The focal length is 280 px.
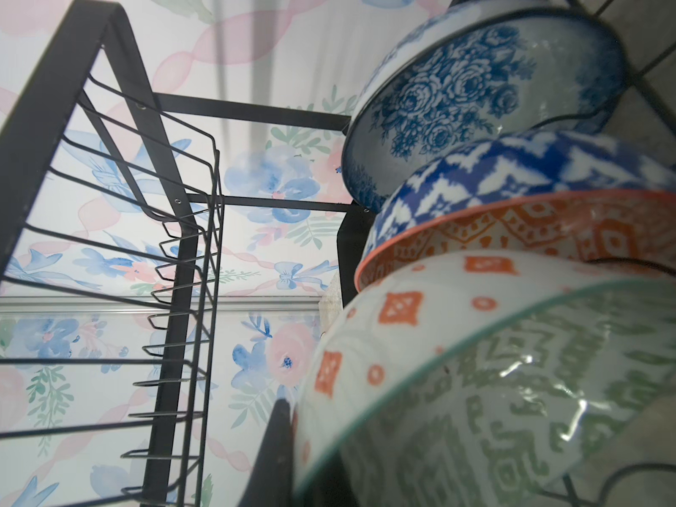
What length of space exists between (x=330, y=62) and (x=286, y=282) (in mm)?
486

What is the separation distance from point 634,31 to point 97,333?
87.8 cm

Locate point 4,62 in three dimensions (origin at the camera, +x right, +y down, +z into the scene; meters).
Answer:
(-0.303, -0.165, 0.217)

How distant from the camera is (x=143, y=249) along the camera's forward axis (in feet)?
1.603

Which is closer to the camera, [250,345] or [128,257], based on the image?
[128,257]

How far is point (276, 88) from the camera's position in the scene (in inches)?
11.03

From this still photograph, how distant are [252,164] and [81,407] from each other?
0.623 meters

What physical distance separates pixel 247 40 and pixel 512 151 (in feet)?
0.816

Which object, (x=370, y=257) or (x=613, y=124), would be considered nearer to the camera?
(x=370, y=257)

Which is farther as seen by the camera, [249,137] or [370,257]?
[249,137]

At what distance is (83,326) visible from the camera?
0.598 m

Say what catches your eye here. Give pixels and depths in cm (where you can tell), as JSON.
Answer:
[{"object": "red-orange patterned bowl", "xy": [550, 233]}, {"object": "small round grey-green patterned bowl", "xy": [506, 395]}, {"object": "blue-and-white floral bowl", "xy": [462, 100], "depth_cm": 17.9}]

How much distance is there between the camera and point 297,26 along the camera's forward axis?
0.789 feet

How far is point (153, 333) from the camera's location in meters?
0.637

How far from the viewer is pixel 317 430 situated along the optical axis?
2.50 inches

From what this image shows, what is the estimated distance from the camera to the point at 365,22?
247 mm

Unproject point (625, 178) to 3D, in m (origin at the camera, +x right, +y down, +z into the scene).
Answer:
(0.069, -0.017, 0.081)

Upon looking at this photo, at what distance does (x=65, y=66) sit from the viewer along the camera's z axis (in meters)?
0.099
